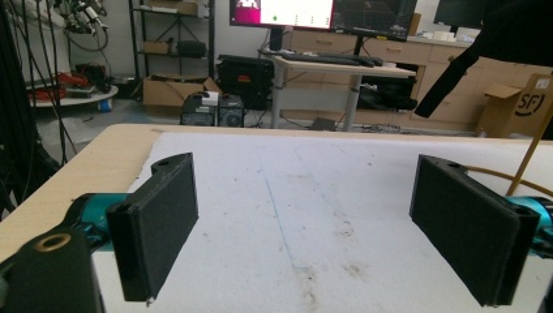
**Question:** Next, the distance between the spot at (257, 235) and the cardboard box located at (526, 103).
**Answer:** Approximately 3.26 meters.

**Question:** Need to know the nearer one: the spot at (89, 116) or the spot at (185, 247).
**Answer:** The spot at (185, 247).

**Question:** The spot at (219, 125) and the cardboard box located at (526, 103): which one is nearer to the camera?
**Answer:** The spot at (219, 125).

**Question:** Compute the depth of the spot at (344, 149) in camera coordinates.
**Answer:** Approximately 0.42 meters.

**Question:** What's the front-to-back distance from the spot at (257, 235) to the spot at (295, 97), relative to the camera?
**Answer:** Approximately 1.75 meters.

